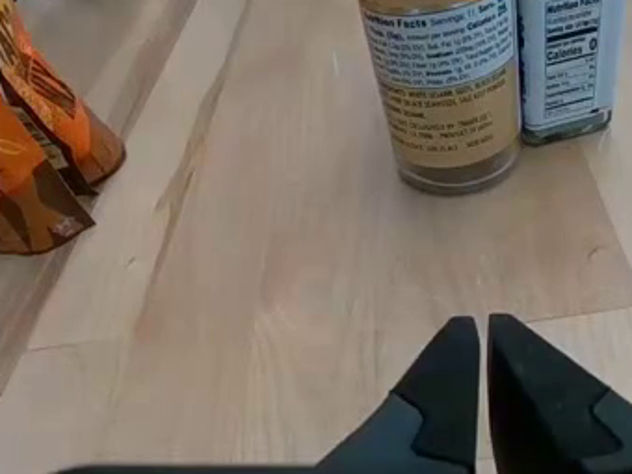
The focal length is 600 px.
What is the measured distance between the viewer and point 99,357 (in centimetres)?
24.2

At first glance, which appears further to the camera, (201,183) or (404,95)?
(201,183)

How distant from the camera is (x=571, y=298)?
20.0 cm

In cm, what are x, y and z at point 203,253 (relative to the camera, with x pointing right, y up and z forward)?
(-4.7, -0.7, 27.0)

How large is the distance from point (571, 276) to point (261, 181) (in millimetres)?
154

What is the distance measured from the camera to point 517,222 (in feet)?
0.762

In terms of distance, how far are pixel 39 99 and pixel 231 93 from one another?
4.19 inches

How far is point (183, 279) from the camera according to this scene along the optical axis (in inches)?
10.26

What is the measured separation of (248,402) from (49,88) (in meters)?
0.187

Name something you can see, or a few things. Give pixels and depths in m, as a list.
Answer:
- jar (571, 21): 0.220 m

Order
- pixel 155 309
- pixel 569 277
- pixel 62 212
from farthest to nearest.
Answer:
pixel 62 212
pixel 155 309
pixel 569 277

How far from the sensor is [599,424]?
0.202 feet

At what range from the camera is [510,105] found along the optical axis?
0.233 m

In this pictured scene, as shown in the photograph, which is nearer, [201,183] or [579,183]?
[579,183]

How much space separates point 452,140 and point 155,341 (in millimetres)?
138

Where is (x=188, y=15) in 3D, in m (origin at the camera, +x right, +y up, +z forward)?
(-0.092, 0.165, 0.469)

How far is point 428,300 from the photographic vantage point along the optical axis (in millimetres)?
218

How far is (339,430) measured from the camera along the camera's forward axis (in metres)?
0.191
